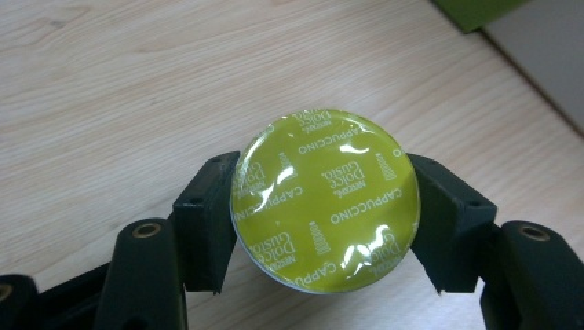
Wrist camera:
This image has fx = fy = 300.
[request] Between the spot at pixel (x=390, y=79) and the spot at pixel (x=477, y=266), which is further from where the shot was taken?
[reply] the spot at pixel (x=390, y=79)
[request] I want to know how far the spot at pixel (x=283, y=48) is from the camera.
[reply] 18.3 centimetres
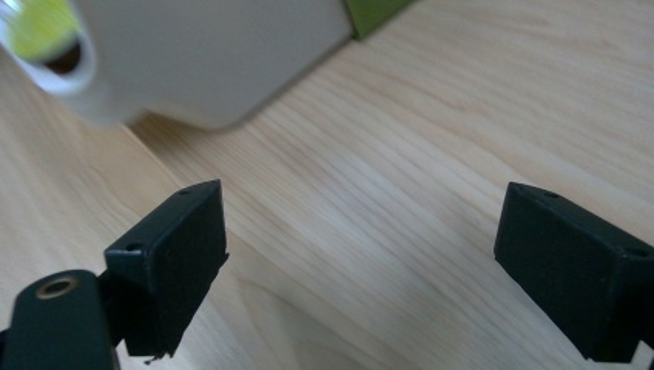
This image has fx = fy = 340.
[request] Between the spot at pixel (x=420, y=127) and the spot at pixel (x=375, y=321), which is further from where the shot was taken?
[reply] the spot at pixel (x=420, y=127)
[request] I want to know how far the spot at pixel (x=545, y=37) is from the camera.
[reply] 19.1 centimetres
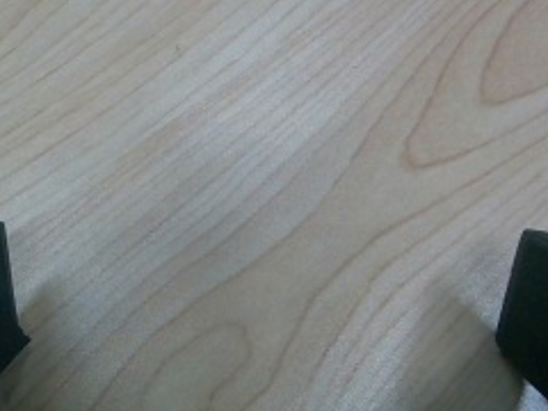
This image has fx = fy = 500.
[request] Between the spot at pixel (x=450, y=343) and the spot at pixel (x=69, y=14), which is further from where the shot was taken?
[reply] the spot at pixel (x=69, y=14)
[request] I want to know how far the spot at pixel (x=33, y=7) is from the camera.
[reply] 12.4 centimetres
